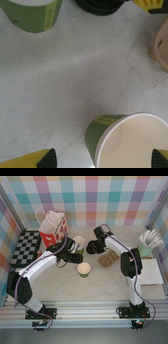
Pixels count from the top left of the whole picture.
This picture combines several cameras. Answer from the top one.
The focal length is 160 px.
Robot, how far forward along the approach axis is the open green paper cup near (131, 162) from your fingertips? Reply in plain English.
Estimated 3.4 inches.
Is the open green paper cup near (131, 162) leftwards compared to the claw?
no
